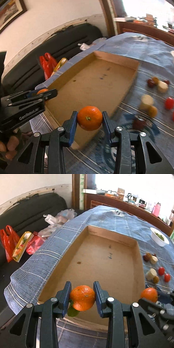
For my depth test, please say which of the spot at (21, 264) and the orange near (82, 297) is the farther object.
The more distant is the spot at (21, 264).

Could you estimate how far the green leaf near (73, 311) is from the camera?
It's 90mm away.

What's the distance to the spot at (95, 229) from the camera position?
Somewhere near 309mm.

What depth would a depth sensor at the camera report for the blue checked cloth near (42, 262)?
Roughly 203mm.

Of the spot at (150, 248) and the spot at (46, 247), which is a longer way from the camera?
the spot at (150, 248)

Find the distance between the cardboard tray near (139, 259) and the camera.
Looks like 229mm.

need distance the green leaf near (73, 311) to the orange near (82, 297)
Around 25mm.

